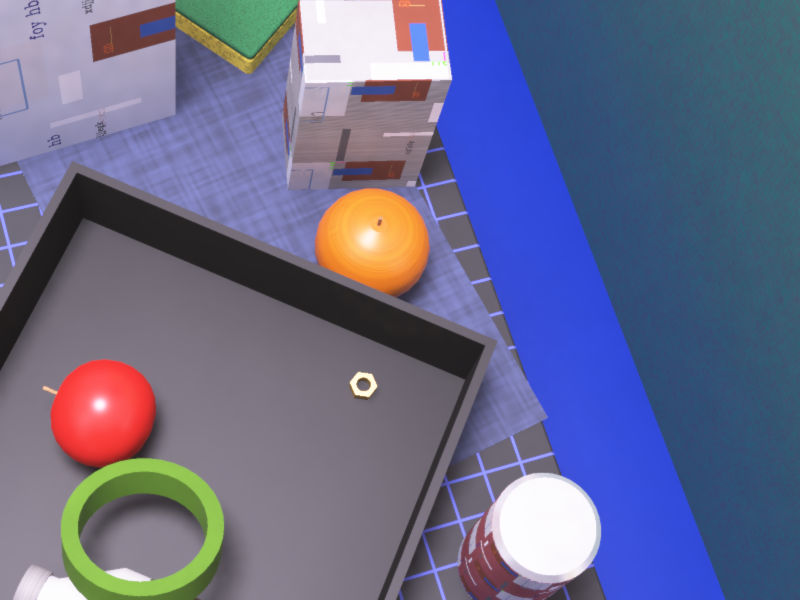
Q: Compare the nut near x=368, y=380 with the can near x=530, y=540: which one is closer to the camera?
A: The can
Q: How far apart are point x=560, y=57 and the box near x=363, y=92 in real space, point to point, in cm?
A: About 82.5 cm
Q: Estimate how far from the lens the box near x=363, y=92 is. I need it in cm.
A: About 92.4 cm
Q: depth of point x=263, y=25
I need it in cm.
A: About 106.3 cm
